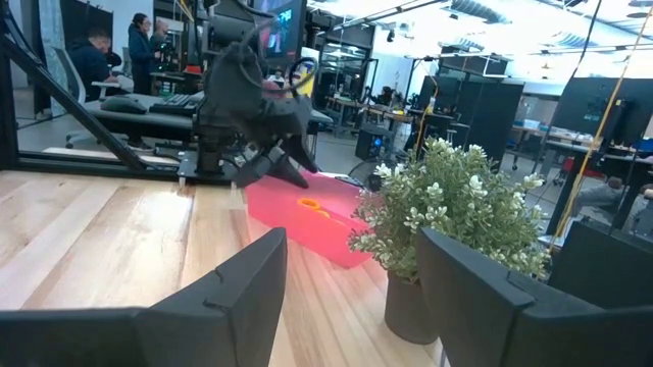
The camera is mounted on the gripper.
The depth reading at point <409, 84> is 5.36 meters.
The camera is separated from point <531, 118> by 5.17 meters.
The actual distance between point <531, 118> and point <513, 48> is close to 1.16 meters.
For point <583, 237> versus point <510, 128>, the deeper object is point <510, 128>.
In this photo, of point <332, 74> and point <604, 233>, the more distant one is point <332, 74>.
